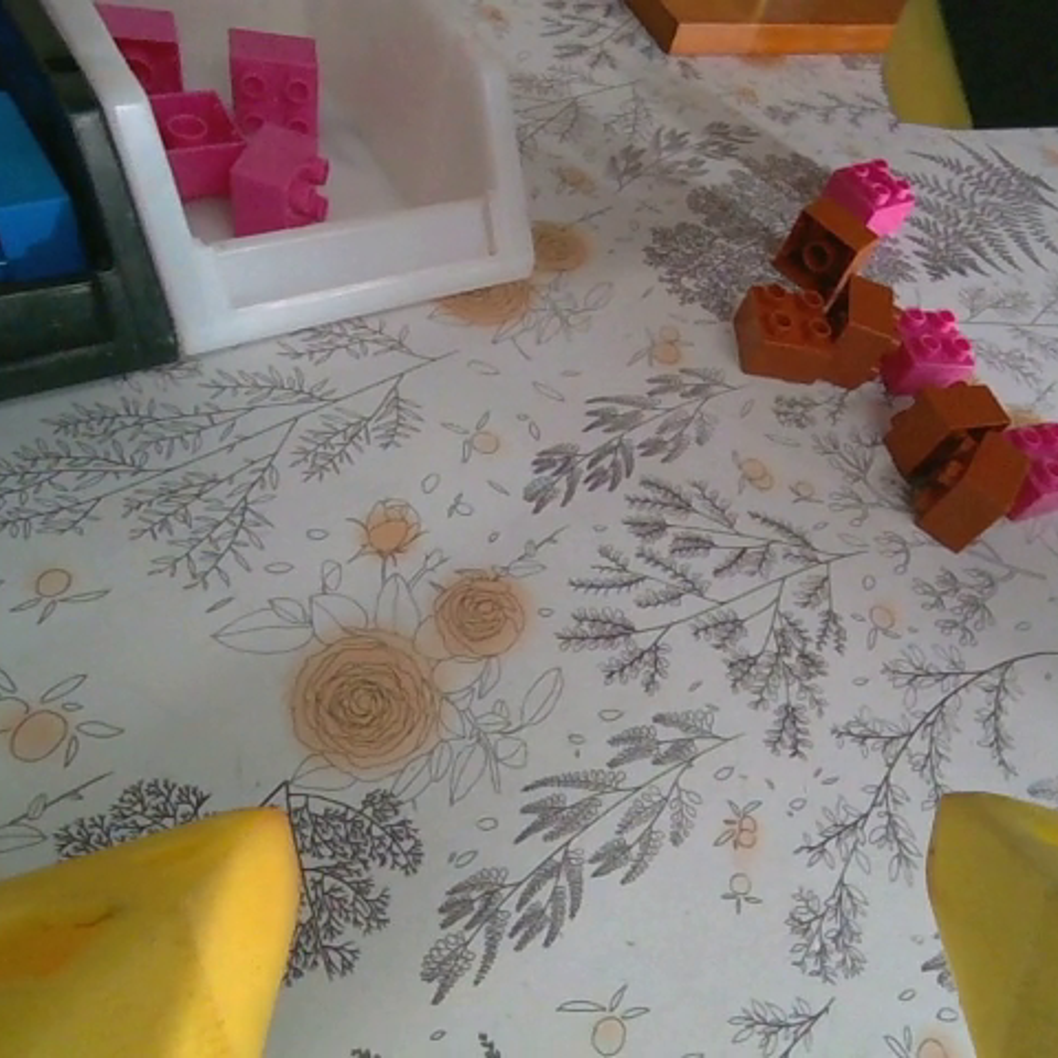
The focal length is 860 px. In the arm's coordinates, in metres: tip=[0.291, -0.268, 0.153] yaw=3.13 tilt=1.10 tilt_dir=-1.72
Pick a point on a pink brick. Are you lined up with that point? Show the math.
Pink brick: pixel (276, 175)
Going straight down, the gripper lands at: (460, 1008)
Error right in the picture ≈ -0.089 m
Error up in the picture ≈ 0.239 m
Picture right, in the arm's axes = (cos(yaw), sin(yaw)) = (cos(3.13), sin(3.13)) = (-1.000, 0.012)
Picture up, in the arm's axes = (-sin(yaw), cos(yaw)) = (-0.012, -1.000)
Move = error right × picture right + error up × picture up = -0.089 × (-1.000, 0.012) + 0.239 × (-0.012, -1.000) = (0.086, -0.240) m
New position = tip + move = (0.291, -0.268) + (0.086, -0.240) = (0.377, -0.508) m
Length of the move = √(0.086² + (-0.240)²) = 0.255 m
Lined up (within 0.02 m)? 0.255 ≥ 0.02, so no
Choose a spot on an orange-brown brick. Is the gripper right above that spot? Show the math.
Orange-brown brick: pixel (832, 243)
Going straight down, the gripper lands at: (460, 1008)
Error right in the picture ≈ 0.129 m
Error up in the picture ≈ 0.287 m
Picture right, in the arm's axes = (cos(yaw), sin(yaw)) = (cos(3.13), sin(3.13)) = (-1.000, 0.012)
Picture up, in the arm's axes = (-sin(yaw), cos(yaw)) = (-0.012, -1.000)
Move = error right × picture right + error up × picture up = 0.129 × (-1.000, 0.012) + 0.287 × (-0.012, -1.000) = (-0.132, -0.285) m
New position = tip + move = (0.291, -0.268) + (-0.132, -0.285) = (0.159, -0.553) m
Length of the move = √((-0.132)² + (-0.285)²) = 0.314 m
Lined up (within 0.02 m)? 0.314 ≥ 0.02, so no
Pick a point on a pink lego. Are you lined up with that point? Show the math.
Pink lego: pixel (272, 65)
Going straight down, the gripper lands at: (460, 1008)
Error right in the picture ≈ -0.103 m
Error up in the picture ≈ 0.300 m
Picture right, in the arm's axes = (cos(yaw), sin(yaw)) = (cos(3.13), sin(3.13)) = (-1.000, 0.012)
Picture up, in the arm's axes = (-sin(yaw), cos(yaw)) = (-0.012, -1.000)
Move = error right × picture right + error up × picture up = -0.103 × (-1.000, 0.012) + 0.300 × (-0.012, -1.000) = (0.099, -0.301) m
New position = tip + move = (0.291, -0.268) + (0.099, -0.301) = (0.390, -0.569) m
Length of the move = √(0.099² + (-0.301)²) = 0.317 m
Lined up (within 0.02 m)? 0.317 ≥ 0.02, so no
